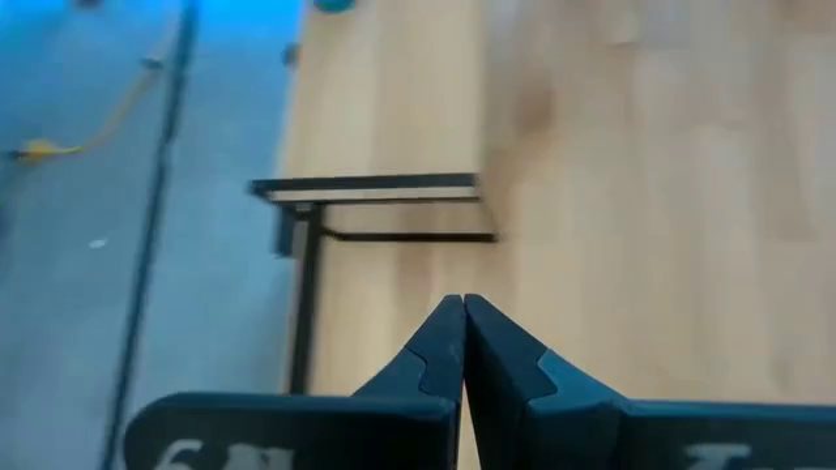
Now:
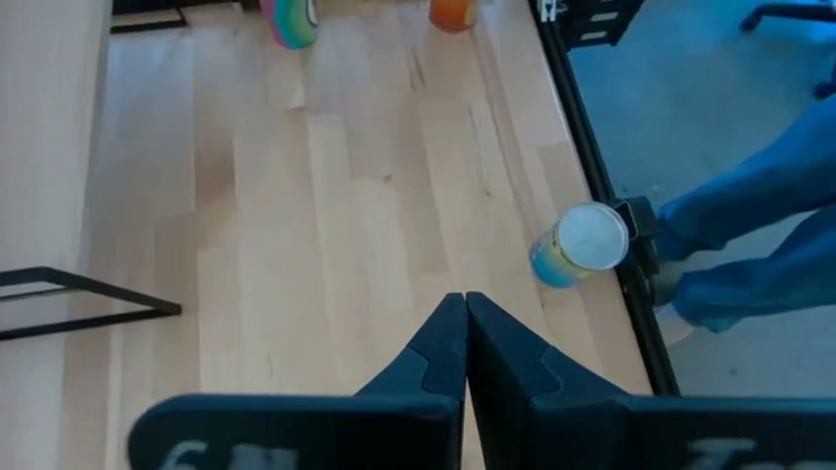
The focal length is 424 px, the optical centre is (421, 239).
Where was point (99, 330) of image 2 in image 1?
[423, 247]
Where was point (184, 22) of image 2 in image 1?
out of view
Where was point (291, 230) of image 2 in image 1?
[613, 173]
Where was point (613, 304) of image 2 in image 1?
out of view
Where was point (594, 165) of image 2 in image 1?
out of view
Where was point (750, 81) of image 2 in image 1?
out of view
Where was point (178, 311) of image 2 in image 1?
[497, 239]
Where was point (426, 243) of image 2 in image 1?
[779, 204]
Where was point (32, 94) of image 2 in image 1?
[427, 20]
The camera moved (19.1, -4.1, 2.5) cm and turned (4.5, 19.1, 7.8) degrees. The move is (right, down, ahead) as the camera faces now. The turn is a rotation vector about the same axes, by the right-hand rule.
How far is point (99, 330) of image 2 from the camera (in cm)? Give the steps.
Same point in image 1: (423, 247)
Lens distortion: small
Without the rotation = (423, 247) rotated by (-4.5, -19.1, -7.8) degrees = (280, 292)
Disparity in x = 280 − 99 = 181 px
Pixels from centre = 280 − 421 = -141 px
Depth = (focal length × move right − pixels from centre × move ahead) ÷ disparity = (424 × 19.1 − (-141) × 2.5) ÷ 181 = (8098.4 − (-352.5)) ÷ 181 = 8450.9 ÷ 181 = 46.7 cm
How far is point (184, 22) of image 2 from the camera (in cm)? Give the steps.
Same point in image 1: out of view, so can't triangulate
Depth ≈ 57.8 cm
